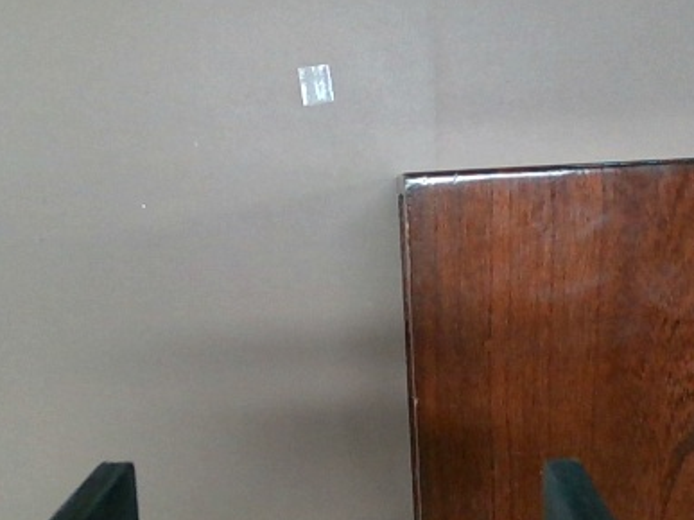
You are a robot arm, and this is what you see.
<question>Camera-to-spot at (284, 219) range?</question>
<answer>55.6 cm</answer>
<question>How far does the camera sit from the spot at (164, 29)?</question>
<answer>54.4 cm</answer>
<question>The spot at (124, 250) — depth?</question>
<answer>56.4 cm</answer>
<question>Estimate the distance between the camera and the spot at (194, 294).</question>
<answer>56.5 cm</answer>
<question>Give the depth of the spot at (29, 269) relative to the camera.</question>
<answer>56.9 cm</answer>
